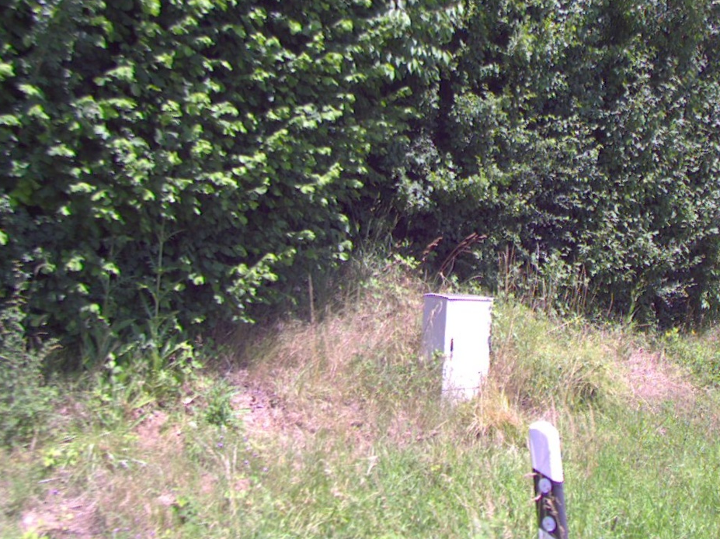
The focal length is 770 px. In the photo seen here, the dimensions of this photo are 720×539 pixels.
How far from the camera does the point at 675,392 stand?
9.17 meters

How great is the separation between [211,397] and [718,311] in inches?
400

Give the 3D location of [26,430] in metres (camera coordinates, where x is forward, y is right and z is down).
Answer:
(4.67, -1.97, 0.92)

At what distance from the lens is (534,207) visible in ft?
31.6

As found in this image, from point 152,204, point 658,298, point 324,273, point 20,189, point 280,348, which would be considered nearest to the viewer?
point 20,189

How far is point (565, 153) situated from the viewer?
9.76 metres

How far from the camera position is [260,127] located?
5.95 metres

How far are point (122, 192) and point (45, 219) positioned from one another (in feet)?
1.71

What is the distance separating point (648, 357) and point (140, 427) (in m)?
7.09

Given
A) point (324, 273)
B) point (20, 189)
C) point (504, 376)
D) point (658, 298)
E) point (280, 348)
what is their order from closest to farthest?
1. point (20, 189)
2. point (280, 348)
3. point (504, 376)
4. point (324, 273)
5. point (658, 298)

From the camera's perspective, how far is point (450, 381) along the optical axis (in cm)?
677

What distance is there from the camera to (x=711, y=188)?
36.4ft

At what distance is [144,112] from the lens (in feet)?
17.5

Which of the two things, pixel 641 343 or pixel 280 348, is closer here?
pixel 280 348

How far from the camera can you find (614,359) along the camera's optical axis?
8138 millimetres

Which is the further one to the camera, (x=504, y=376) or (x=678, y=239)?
(x=678, y=239)

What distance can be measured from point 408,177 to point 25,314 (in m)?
4.13

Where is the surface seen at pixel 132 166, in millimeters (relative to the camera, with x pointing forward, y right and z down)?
(5072, -1446, -628)

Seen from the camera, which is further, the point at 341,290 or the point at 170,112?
the point at 341,290

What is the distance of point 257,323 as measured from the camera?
6.99 m

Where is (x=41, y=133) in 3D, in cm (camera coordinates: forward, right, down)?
(476, -189, -77)

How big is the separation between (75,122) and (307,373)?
2.67m

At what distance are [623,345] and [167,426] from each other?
6202 mm
